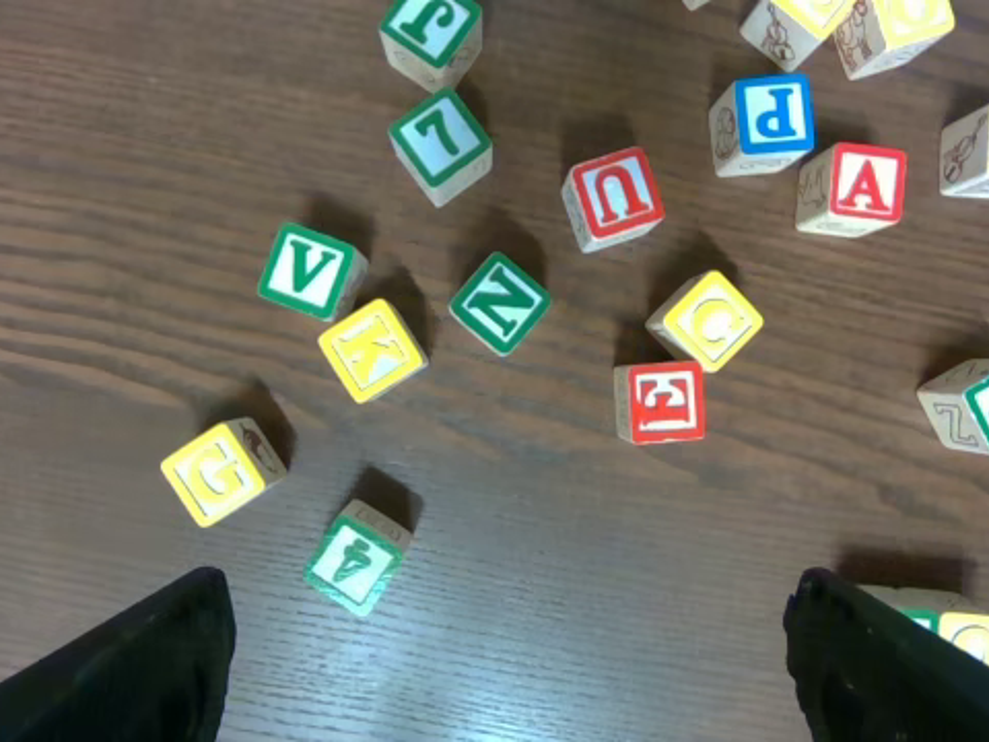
Is it accurate to tell a viewer of this photo that the green block at (503,299) sits on the right side of the yellow cube at (703,322)? Format: JSON -> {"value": "no"}
If the photo were rotated 180 degrees, would the pale yellow-faced cube at (369,347) be to the right or left of the yellow cube at (703,322)? Format: JSON -> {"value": "right"}
